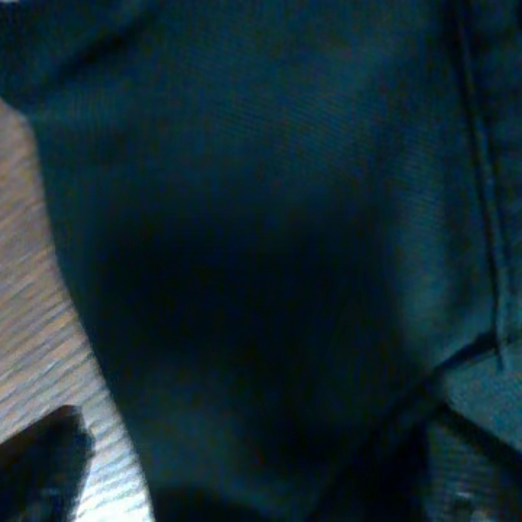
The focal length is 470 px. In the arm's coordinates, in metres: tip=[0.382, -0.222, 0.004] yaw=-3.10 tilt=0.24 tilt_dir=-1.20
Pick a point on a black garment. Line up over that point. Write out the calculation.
Black garment: at (342, 168)
Going straight down, the gripper lands at: (254, 425)
Offset right in the image ≈ 0.015 m
Offset up in the image ≈ 0.052 m
Image right, in the arm's axes = (cos(yaw), sin(yaw)) = (cos(-3.10), sin(-3.10)) = (-0.999, -0.042)
Image up, in the arm's axes = (-sin(yaw), cos(yaw)) = (0.042, -0.999)
Move = offset right × image right + offset up × image up = 0.015 × (-0.999, -0.042) + 0.052 × (0.042, -0.999) = (-0.013, -0.053) m
New position = tip + move = (0.382, -0.222) + (-0.013, -0.053) = (0.369, -0.275) m
Length of the move = √((-0.013)² + (-0.053)²) = 0.055 m
Lined up before moving (within 0.02 m)? 0.055 ≥ 0.02, so no
